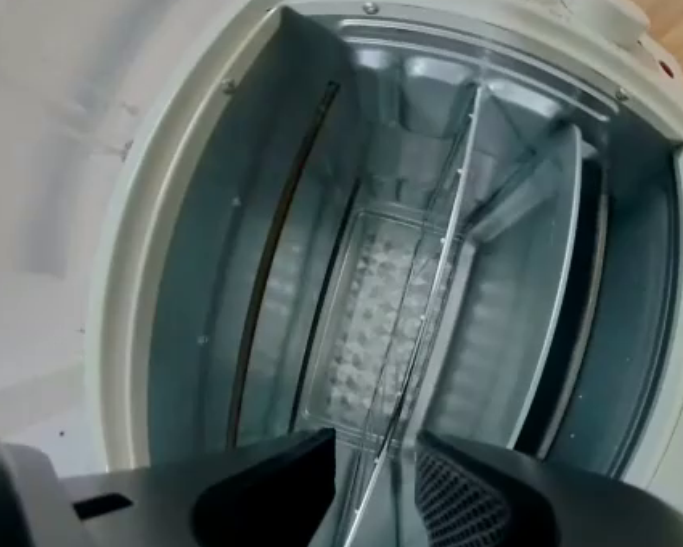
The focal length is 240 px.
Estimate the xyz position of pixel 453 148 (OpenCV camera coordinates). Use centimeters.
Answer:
(7.5, -9.0, 15.4)

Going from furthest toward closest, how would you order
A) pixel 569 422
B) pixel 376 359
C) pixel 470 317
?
1. pixel 376 359
2. pixel 470 317
3. pixel 569 422

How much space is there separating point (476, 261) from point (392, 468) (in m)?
0.260

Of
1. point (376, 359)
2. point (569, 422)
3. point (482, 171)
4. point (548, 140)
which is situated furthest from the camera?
point (376, 359)

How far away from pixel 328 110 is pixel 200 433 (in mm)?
212

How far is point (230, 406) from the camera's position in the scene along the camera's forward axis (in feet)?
0.428

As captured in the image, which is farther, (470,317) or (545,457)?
(470,317)

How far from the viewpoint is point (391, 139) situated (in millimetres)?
175

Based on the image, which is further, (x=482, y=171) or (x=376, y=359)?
(x=376, y=359)

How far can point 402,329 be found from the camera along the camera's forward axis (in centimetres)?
28.5

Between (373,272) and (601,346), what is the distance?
0.244m

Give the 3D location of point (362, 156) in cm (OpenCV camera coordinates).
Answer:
(1.7, -10.4, 21.2)

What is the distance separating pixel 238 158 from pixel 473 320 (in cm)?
23.6

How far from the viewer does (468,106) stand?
116 millimetres

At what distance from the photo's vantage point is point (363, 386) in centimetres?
28.7

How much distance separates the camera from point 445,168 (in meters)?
0.179

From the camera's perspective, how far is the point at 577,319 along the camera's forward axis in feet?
0.328

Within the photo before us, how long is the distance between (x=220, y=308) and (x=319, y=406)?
23.6 cm

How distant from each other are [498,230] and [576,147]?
13.4 centimetres

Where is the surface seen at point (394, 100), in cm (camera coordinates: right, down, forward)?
(2.9, -10.7, 13.6)

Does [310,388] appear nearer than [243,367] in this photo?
No

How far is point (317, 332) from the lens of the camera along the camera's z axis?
0.276 m

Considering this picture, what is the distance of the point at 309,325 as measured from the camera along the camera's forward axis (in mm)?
254
